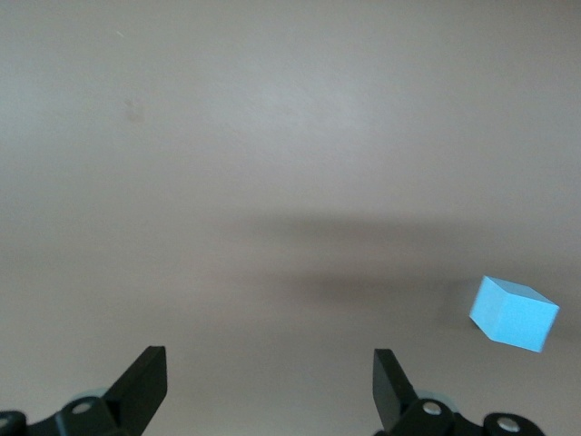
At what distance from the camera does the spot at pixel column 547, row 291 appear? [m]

0.44

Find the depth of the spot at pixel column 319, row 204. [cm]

45

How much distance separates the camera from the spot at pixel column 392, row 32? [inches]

16

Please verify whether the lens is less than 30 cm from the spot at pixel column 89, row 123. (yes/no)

no

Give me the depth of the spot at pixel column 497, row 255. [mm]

439

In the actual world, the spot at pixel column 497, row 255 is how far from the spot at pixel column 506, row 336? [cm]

10

